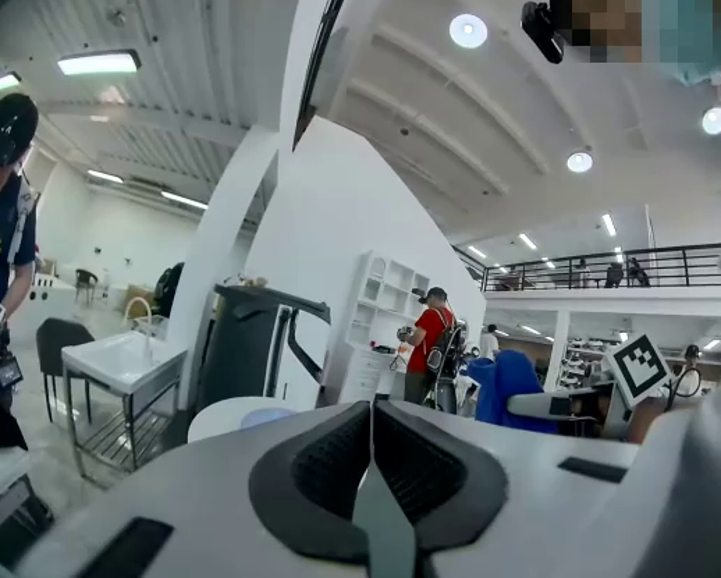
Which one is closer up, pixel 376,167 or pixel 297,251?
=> Pixel 297,251
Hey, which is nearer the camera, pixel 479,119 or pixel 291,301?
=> Pixel 291,301
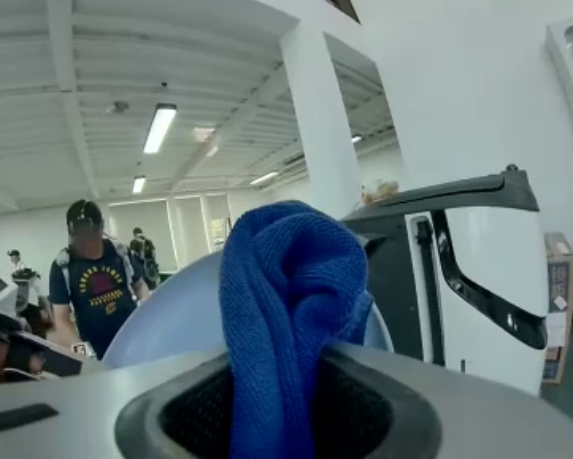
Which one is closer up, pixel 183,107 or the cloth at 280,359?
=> The cloth at 280,359
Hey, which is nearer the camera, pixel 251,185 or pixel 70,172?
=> Pixel 70,172
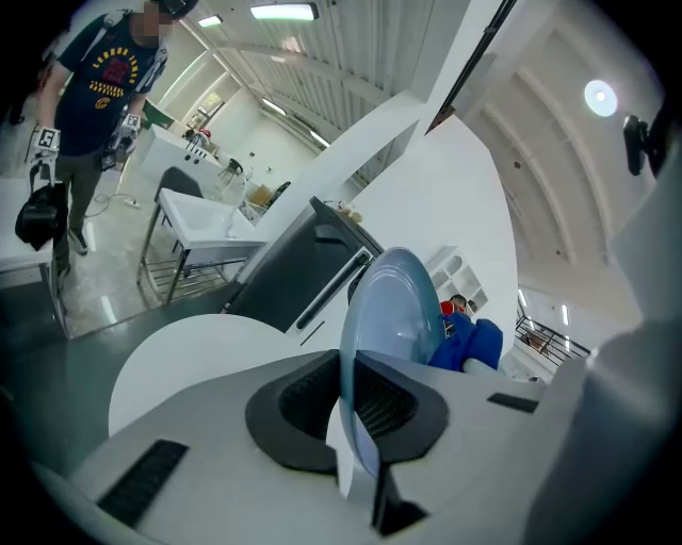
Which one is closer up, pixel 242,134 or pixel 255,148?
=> Pixel 242,134
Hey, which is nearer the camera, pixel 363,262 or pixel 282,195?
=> Pixel 363,262
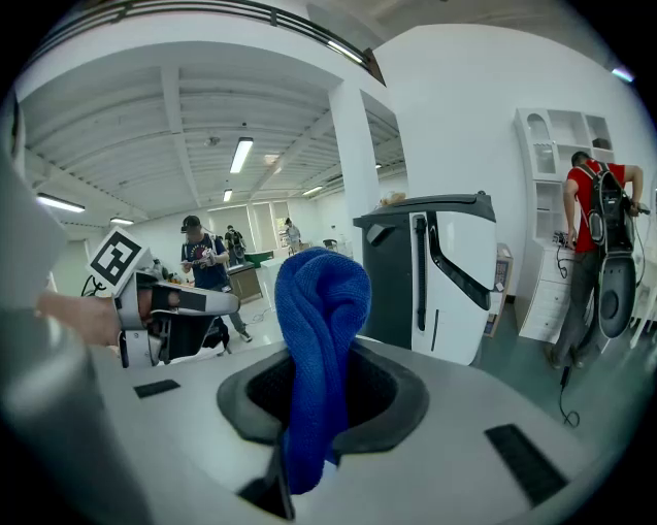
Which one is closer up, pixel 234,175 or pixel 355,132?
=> Pixel 355,132
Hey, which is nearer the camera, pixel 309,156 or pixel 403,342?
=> Pixel 403,342
